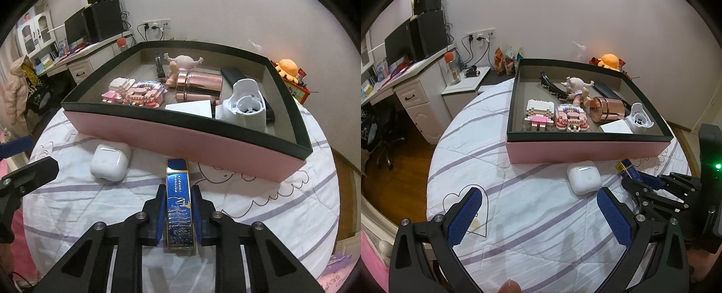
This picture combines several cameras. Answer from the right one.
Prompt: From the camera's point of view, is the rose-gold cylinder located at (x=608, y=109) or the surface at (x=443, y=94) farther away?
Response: The surface at (x=443, y=94) is the more distant one.

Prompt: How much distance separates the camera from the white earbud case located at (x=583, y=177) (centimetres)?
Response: Roughly 15.8 centimetres.

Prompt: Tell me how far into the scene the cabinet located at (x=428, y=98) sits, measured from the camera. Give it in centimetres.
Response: Looks like 65.7 centimetres.

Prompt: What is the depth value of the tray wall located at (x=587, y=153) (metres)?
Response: Maybe 0.173 metres.

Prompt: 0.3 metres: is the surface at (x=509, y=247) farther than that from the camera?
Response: no

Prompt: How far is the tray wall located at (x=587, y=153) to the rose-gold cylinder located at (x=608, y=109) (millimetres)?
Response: Best guess: 95 millimetres.

